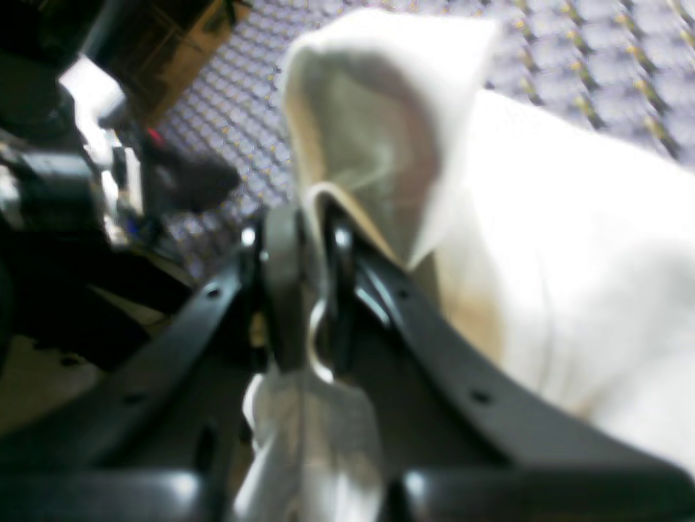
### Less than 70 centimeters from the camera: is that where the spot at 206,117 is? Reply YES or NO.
YES

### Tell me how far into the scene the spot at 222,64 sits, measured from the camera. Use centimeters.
It's 51 centimeters away.

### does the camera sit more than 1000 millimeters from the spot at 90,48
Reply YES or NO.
NO

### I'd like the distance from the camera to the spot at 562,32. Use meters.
The spot at 562,32 sits about 0.27 meters away.

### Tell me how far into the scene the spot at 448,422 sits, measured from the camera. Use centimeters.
6 centimeters from the camera.

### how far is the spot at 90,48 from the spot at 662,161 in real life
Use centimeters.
I'd say 73 centimeters.

